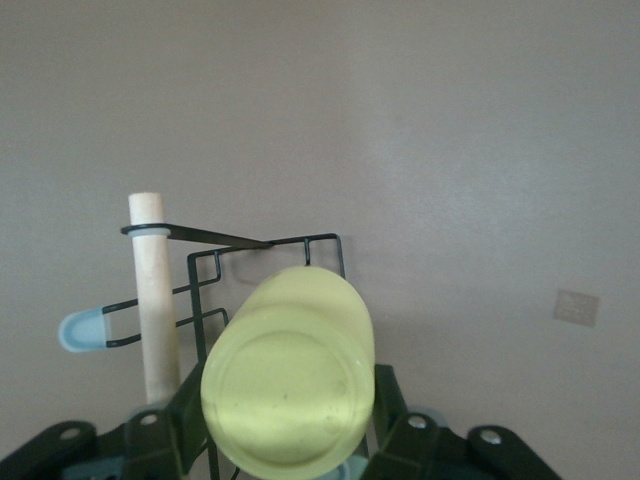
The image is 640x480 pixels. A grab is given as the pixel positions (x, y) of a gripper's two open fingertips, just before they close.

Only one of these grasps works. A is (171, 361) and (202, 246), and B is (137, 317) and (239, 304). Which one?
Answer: B

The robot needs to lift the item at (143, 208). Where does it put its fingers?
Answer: [[135, 319], [242, 307]]

